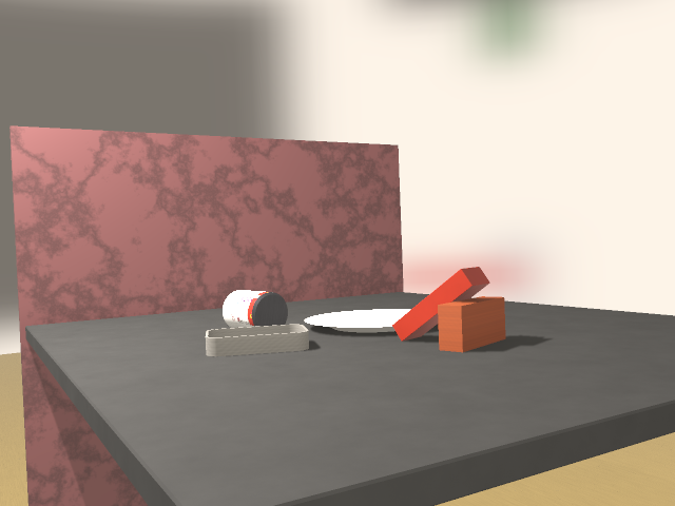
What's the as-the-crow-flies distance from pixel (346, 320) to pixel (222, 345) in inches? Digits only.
14.1
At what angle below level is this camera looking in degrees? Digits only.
1
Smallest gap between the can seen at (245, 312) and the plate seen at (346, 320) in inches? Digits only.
1.3
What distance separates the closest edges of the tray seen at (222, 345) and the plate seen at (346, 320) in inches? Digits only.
2.4
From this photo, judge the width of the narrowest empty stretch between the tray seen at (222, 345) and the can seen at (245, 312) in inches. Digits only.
2.5
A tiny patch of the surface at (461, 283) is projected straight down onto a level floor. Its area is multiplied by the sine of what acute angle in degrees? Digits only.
1
